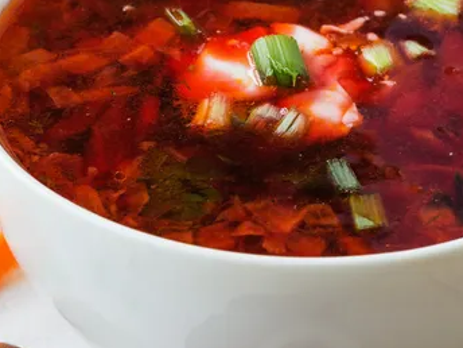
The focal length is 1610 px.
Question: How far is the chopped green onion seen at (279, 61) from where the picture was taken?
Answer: 296 mm

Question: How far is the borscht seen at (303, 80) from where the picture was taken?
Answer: 296 mm

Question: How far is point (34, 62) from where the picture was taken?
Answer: 297 mm

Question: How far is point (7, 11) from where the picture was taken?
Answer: 304 mm

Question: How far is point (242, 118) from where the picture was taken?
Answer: 291 mm

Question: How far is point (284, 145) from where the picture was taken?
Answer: 284 mm

